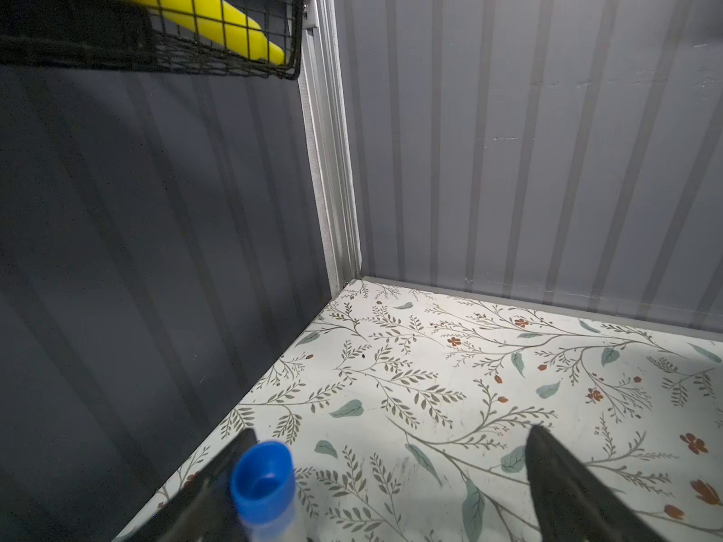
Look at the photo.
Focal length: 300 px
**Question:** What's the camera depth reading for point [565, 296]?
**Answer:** ~40.4 cm.

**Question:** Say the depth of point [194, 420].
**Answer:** ~33.1 cm.

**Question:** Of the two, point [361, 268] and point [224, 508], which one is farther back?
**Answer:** Point [361, 268].

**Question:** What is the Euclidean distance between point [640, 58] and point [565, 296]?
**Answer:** ~26.6 cm.

